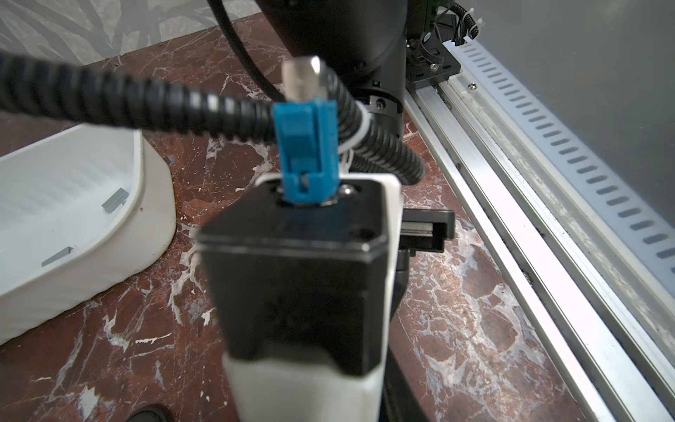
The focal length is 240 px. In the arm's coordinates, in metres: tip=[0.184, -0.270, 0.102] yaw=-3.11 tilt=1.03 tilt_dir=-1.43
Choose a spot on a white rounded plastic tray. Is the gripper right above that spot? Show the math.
White rounded plastic tray: at (78, 267)
Where the gripper would land: (357, 356)
Error right in the picture ≈ -0.202 m
Error up in the picture ≈ 0.056 m
Picture right, in the arm's axes = (cos(yaw), sin(yaw)) = (cos(-3.11), sin(-3.11)) = (-1.000, -0.032)
Picture up, in the arm's axes = (-sin(yaw), cos(yaw)) = (0.032, -1.000)
Move = error right * picture right + error up * picture up = -0.202 * (-1.000, -0.032) + 0.056 * (0.032, -1.000) = (0.204, -0.050) m
Goal = tip + move = (0.184, -0.270) + (0.204, -0.050) = (0.388, -0.320) m
Length of the move = sqrt(0.204^2 + (-0.050)^2) = 0.210 m
Lined up (within 0.02 m)? 0.210 >= 0.02, so no
